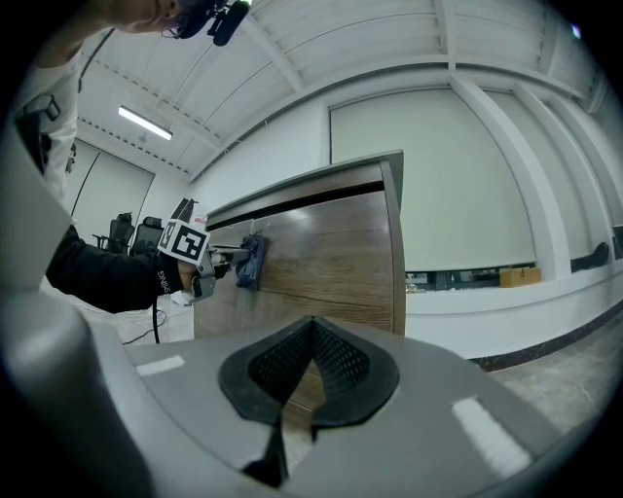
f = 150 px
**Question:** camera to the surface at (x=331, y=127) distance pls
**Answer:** Depth: 1.364 meters.

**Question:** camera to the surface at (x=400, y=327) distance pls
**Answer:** Depth: 0.190 meters.

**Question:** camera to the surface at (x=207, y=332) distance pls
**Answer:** Depth: 0.434 meters.

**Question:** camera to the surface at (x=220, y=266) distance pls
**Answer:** Depth: 0.305 meters.

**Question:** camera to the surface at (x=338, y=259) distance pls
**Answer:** Depth: 0.268 meters.

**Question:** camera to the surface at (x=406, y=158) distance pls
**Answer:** Depth: 0.934 meters.

